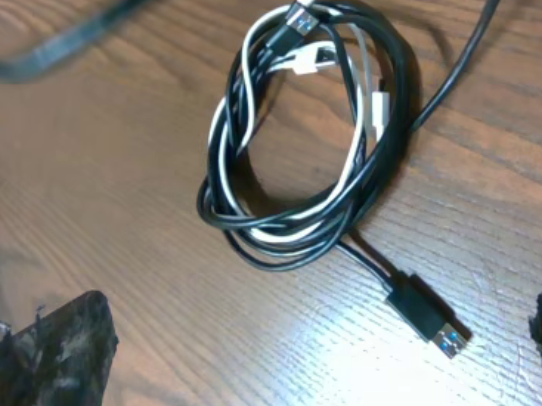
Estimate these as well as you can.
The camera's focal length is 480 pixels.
1. Looking down from my wrist, is the plug at column 430, row 316 off to my left? Return a boolean.
false
2. How far in the gripper's pointing direction does the plug at column 430, row 316 lie beyond the fingertips? Measure in mm.
102
